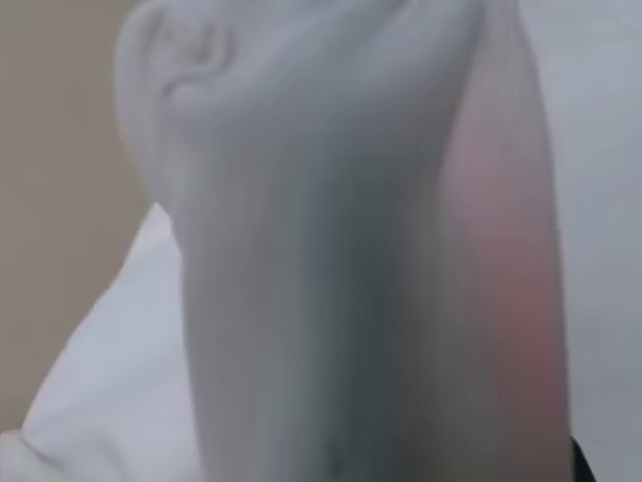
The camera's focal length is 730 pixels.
- How do the spot at column 611, row 370 and the spot at column 385, row 138 compare, which is closer to the camera?
= spot at column 385, row 138
- How do the spot at column 76, row 162 and the spot at column 348, row 477 compare, which is closer to the camera?
= spot at column 348, row 477
- Guess how far the spot at column 510, row 67 is from the lens. (in m) Leave out the unit.
= 0.084
- how far between the spot at column 447, row 354 and the spot at column 385, row 138
(in m) Leave out the unit.
= 0.022
- Report the depth value at the spot at column 267, row 135. (in m) Leave out the unit.
= 0.071
- Estimate the distance between the camera and the spot at column 447, row 354. (in m) Leave out the unit.
= 0.070
